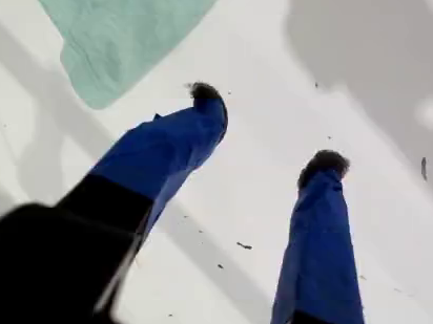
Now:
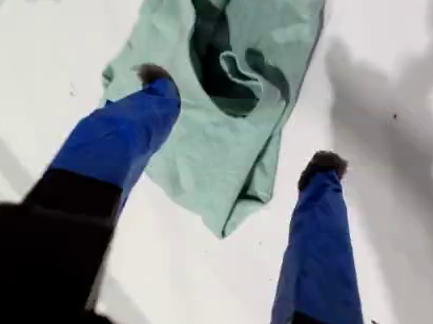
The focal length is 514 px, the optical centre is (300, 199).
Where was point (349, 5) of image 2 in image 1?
out of view
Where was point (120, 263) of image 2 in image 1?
[100, 115]
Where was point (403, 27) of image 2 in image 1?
out of view
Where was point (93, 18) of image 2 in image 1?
out of view
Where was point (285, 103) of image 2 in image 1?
out of view
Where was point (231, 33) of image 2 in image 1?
out of view
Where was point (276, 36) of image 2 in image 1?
out of view
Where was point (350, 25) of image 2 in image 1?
out of view
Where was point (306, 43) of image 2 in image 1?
out of view
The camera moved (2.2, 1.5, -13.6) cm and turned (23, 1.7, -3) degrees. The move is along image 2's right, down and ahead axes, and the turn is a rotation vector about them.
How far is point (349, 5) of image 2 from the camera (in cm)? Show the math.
Same point in image 1: out of view, so can't triangulate
Estimated depth: about 30.9 cm
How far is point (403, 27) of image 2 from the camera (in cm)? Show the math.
Same point in image 1: out of view, so can't triangulate
Estimated depth: about 29.7 cm
